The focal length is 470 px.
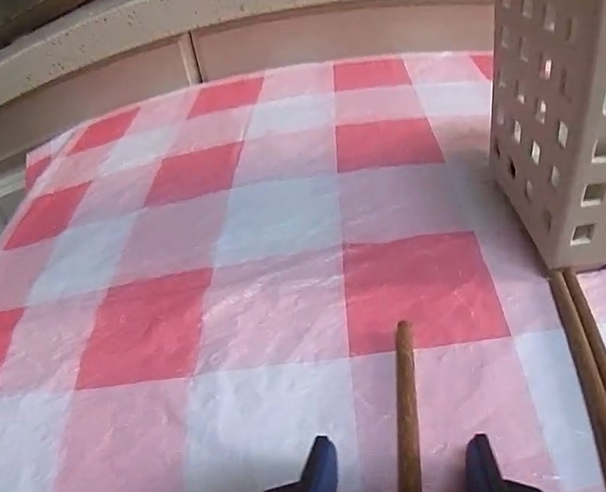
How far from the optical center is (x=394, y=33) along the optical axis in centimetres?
36.6

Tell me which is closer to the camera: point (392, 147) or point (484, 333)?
point (484, 333)

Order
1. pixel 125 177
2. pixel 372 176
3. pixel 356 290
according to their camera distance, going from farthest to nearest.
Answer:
pixel 125 177
pixel 372 176
pixel 356 290

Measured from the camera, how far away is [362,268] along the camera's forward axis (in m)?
0.185

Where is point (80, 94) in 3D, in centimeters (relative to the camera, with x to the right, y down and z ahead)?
(-21.4, -14.8, 39.4)

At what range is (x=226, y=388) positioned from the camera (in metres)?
0.155

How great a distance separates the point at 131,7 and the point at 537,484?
0.409 meters

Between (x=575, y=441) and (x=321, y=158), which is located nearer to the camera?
(x=575, y=441)

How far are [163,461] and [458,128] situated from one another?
23.2cm

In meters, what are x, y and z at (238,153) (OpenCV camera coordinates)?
(-0.040, -0.056, 0.282)

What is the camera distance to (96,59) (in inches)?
14.22

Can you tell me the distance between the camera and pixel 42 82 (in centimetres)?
36.9

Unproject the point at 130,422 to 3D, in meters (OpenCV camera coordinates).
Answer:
(-0.064, 0.059, 0.152)

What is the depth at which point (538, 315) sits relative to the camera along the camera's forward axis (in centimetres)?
15.1

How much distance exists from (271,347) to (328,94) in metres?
0.220

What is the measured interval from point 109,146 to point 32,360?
0.204 meters

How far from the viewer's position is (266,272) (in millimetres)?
195

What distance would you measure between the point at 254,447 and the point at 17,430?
110mm

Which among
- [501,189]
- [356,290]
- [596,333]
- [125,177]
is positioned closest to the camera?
[596,333]

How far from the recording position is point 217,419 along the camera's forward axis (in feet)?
0.481

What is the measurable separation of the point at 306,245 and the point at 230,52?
0.843ft

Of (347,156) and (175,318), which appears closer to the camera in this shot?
(175,318)

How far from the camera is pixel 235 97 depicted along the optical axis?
35.8 centimetres
